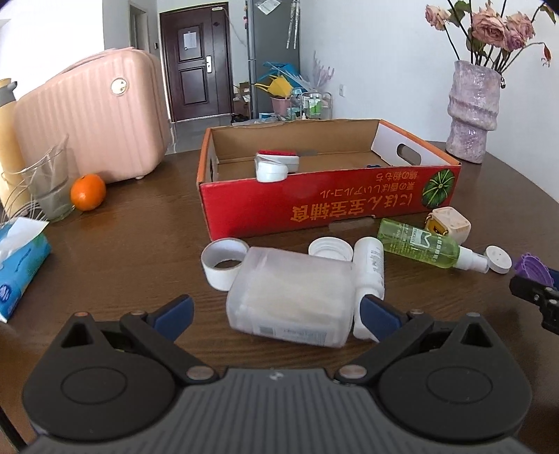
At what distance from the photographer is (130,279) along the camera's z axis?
22.9 cm

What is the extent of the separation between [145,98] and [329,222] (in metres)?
0.338

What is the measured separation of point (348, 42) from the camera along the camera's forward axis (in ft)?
4.380

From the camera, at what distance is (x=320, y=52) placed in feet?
6.051

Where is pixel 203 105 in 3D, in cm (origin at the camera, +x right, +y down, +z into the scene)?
(-128.9, -221.8, 403.7)

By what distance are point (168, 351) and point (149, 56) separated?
46.7cm

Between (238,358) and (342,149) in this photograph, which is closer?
(238,358)

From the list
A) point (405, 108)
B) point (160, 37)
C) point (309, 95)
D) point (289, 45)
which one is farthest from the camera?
point (160, 37)

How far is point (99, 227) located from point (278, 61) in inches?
111.93

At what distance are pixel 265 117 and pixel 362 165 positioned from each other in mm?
2456

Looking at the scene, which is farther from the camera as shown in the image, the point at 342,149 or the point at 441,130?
the point at 441,130

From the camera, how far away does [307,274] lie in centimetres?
18.1

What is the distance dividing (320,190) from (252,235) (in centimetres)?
8.5

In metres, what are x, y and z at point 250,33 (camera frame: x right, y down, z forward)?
(-0.292, -2.133, 2.181)

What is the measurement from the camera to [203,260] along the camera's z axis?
0.218 meters

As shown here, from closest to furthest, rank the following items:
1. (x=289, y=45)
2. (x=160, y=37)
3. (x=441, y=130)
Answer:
1. (x=441, y=130)
2. (x=289, y=45)
3. (x=160, y=37)

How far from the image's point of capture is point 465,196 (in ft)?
1.154

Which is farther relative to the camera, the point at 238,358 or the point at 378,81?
the point at 378,81

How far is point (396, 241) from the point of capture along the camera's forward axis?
0.232 m

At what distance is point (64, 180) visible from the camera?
325mm

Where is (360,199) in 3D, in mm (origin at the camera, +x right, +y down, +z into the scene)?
(89, -36, 273)

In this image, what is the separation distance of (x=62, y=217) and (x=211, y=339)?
0.363 meters

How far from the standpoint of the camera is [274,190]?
244 mm
